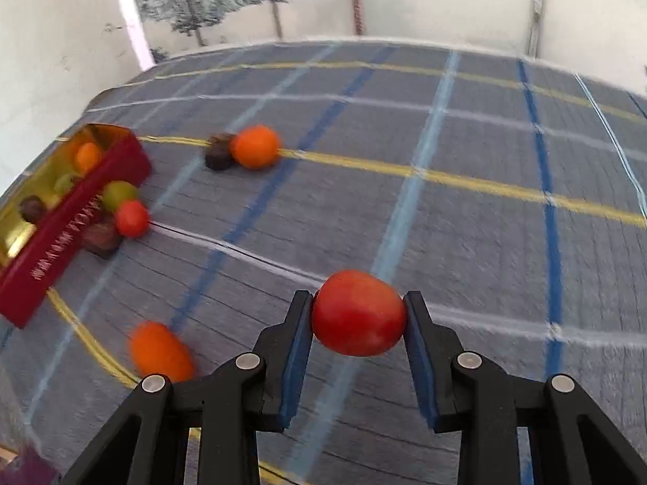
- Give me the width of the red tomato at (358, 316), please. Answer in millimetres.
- Looks like 31 millimetres.
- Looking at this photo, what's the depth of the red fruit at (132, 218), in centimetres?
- About 20.8 centimetres.
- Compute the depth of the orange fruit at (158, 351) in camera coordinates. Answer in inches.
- Somewhere near 4.8 inches.
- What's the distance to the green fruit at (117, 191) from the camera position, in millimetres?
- Looks like 223 millimetres.
